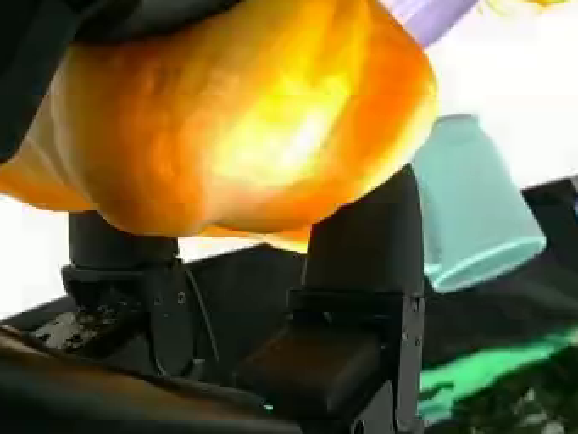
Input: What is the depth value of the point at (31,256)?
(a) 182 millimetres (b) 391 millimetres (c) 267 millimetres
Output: b
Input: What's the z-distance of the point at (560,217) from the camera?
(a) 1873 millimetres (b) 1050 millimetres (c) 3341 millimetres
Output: b
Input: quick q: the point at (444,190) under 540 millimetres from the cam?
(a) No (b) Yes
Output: b
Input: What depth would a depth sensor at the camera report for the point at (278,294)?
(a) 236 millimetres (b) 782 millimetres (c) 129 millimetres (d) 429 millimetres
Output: b
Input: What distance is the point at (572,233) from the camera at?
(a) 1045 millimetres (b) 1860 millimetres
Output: a
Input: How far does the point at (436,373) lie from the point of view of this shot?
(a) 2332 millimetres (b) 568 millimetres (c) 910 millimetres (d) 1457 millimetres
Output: c
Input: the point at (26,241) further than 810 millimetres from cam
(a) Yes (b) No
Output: b
